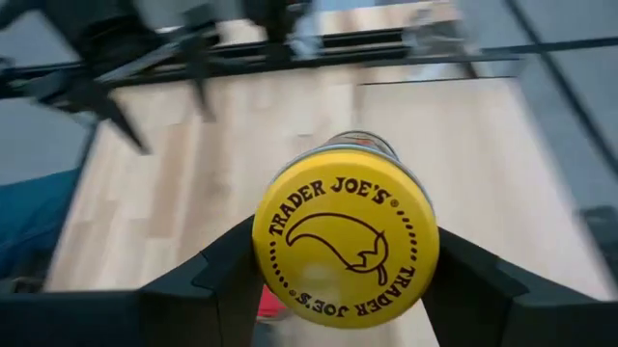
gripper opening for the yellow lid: 48 millimetres.
